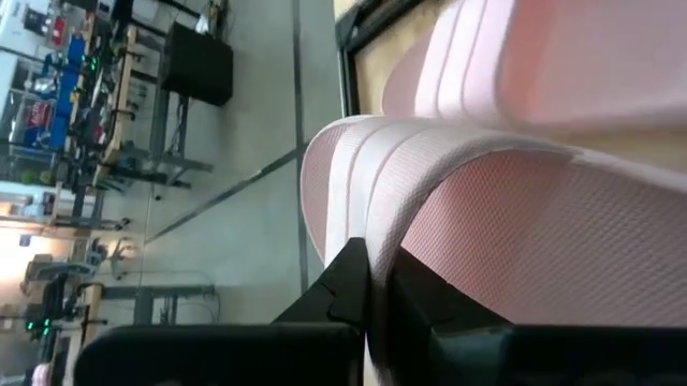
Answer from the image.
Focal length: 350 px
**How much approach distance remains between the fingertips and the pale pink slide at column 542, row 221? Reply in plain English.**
That'd be 16 mm.

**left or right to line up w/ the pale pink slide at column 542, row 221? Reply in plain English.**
Pretty sure it's right.

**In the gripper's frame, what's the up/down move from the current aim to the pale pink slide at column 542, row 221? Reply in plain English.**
Around 5 mm up, I think.

